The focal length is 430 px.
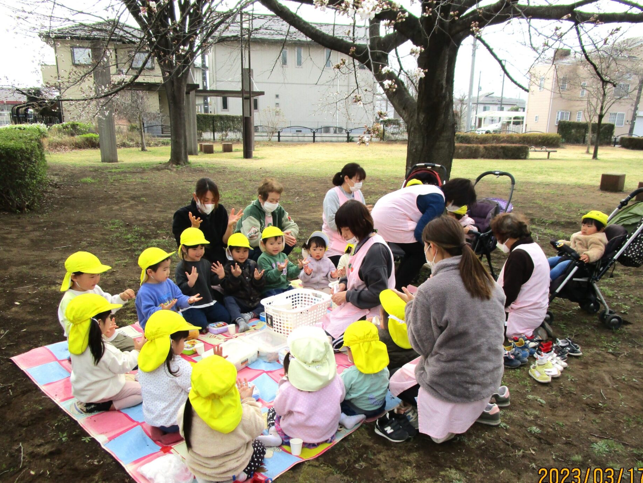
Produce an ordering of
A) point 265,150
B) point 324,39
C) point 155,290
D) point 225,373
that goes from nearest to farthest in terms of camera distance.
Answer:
point 225,373 < point 155,290 < point 324,39 < point 265,150

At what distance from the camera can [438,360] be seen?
2.37m

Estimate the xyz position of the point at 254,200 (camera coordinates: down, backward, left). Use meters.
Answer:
(-0.47, -4.89, 0.76)

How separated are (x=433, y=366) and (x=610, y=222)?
142 inches

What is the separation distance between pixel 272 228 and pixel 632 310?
3984 millimetres

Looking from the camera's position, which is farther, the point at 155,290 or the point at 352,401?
the point at 155,290

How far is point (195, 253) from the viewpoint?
12.7 feet

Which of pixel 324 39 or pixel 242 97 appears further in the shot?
pixel 242 97

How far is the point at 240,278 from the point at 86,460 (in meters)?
2.17

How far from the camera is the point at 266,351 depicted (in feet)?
11.7

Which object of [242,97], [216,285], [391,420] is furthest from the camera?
[242,97]

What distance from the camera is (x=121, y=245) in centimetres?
650

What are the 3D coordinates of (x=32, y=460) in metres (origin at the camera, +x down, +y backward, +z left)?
(1.27, -2.50, 1.68)

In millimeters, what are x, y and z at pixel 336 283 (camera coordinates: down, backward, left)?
(400, -4050, -139)

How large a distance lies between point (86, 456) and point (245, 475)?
3.27ft

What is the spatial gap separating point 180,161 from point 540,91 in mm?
31555

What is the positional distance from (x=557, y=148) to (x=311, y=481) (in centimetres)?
3072

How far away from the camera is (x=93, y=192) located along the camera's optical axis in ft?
33.6

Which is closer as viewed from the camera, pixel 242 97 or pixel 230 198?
pixel 230 198

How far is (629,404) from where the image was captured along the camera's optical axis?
3.04m

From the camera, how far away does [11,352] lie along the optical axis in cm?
361

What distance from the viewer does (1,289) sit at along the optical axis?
15.6 feet

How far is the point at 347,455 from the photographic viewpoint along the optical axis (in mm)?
2540
